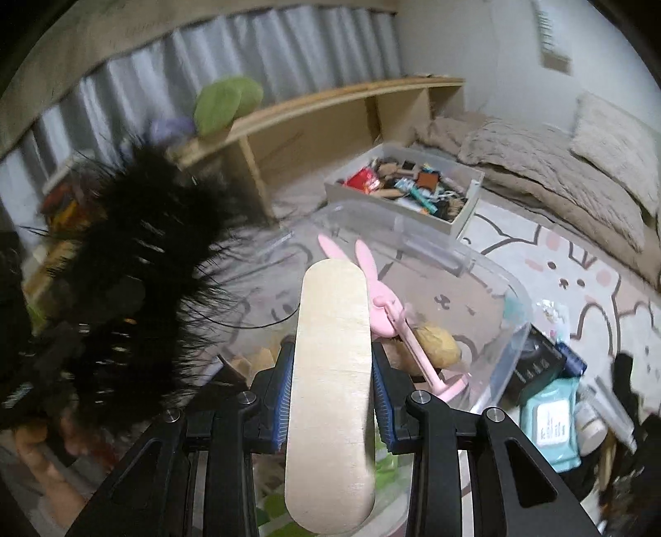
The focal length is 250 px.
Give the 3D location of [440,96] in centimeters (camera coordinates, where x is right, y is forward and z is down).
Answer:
(50.8, 88.9, -88.9)

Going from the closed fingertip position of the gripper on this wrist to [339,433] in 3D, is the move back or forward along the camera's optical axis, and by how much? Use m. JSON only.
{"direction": "back", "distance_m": 0.043}

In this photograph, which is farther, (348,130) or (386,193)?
(348,130)

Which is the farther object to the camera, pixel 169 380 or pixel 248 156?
pixel 248 156

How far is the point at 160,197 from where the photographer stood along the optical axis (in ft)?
0.301

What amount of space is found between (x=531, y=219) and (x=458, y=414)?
0.702m

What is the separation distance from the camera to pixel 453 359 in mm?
236

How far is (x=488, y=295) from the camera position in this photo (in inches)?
8.96

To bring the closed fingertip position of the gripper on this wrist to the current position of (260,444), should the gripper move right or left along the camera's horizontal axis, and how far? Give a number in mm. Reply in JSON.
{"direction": "left", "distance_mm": 23}

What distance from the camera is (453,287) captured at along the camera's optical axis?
269 mm

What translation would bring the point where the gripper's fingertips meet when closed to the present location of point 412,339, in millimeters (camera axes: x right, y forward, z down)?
(79, 115, 19)

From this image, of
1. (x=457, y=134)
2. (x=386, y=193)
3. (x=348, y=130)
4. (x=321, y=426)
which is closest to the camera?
(x=321, y=426)

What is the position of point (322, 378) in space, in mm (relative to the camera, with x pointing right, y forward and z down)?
(-4, 99, 38)

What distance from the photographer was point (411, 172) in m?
0.588

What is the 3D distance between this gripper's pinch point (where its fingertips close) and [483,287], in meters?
0.190

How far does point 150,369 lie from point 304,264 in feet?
0.715

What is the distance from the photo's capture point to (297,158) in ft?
2.568

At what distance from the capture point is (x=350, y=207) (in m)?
0.310

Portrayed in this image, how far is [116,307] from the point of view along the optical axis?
9.1cm

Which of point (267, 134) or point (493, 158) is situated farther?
point (267, 134)

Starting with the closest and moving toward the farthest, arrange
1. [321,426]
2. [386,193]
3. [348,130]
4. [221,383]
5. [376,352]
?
[321,426] < [376,352] < [221,383] < [386,193] < [348,130]

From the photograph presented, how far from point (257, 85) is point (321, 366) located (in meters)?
0.554

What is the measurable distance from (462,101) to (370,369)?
128.1 cm

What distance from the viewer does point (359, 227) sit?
0.323 m

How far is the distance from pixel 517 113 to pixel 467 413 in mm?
1224

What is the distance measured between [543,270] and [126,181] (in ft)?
2.132

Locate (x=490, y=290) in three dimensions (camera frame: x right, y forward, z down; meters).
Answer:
(0.161, 0.225, 0.006)
